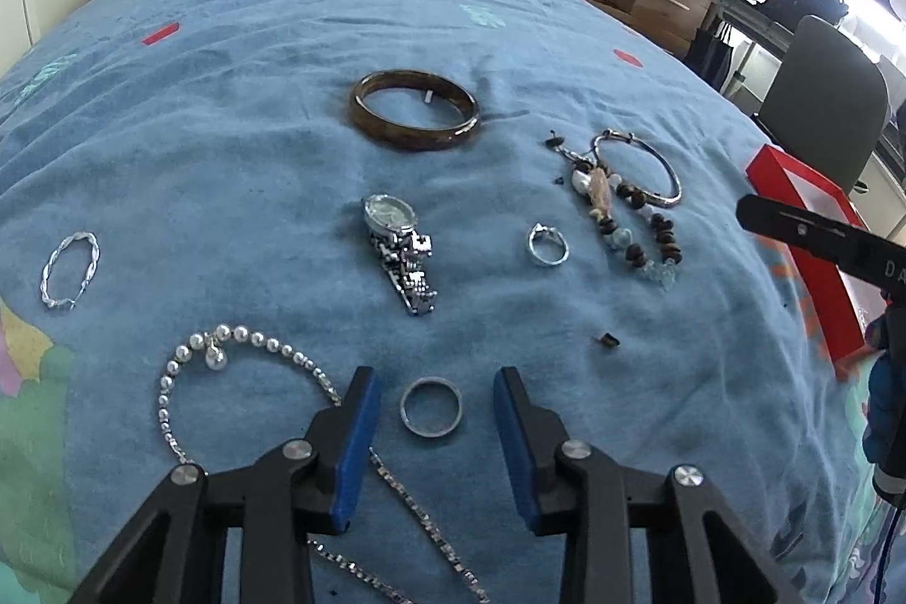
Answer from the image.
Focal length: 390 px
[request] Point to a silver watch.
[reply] x=403, y=250
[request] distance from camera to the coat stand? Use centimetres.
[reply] Coat stand not found
